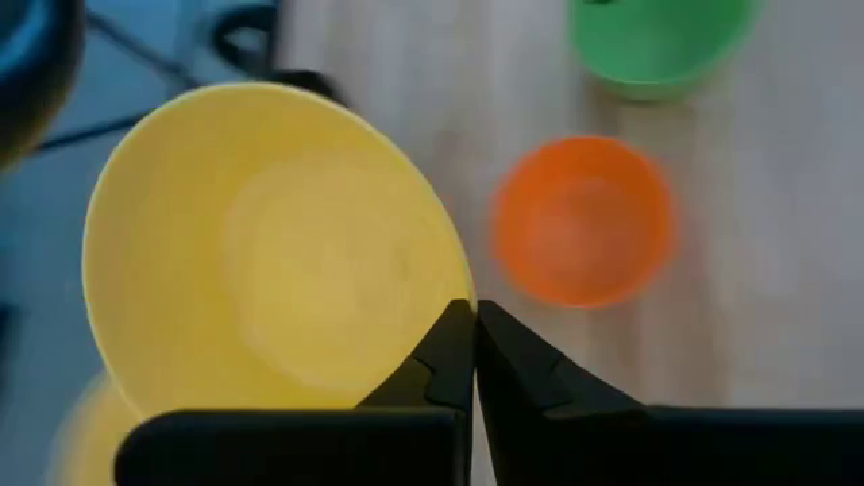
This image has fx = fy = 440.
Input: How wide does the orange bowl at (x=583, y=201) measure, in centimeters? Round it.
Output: It's about 13 cm across.
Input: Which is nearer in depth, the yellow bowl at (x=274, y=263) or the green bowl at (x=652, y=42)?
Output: Going with the yellow bowl.
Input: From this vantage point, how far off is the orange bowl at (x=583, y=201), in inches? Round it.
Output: It's 13 in away.
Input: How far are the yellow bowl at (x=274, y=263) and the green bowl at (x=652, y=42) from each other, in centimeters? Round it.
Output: 34 cm or so.
